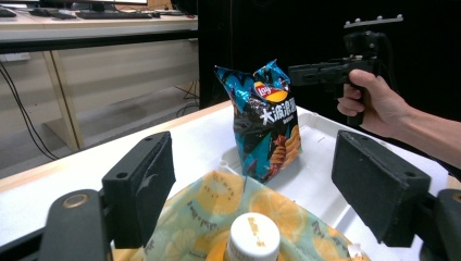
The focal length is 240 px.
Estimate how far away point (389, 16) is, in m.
1.058
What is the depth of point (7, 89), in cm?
108.1
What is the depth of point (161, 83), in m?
1.780
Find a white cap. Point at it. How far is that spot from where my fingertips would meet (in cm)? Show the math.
Where the fingertips would meet: at (250, 146), depth ≈ 11.4 cm
White cap: at (253, 241), depth ≈ 13.2 cm
Ahead = object depth - fingertip depth = 13.2 - 11.4 = 1.8 cm
Right of the fingertips ≈ 0.3 cm
Down from the fingertips ≈ 5.5 cm
Distance = √(ahead² + right² + down²) = √(1.8² + 0.3² + 5.5²) = 5.8 cm
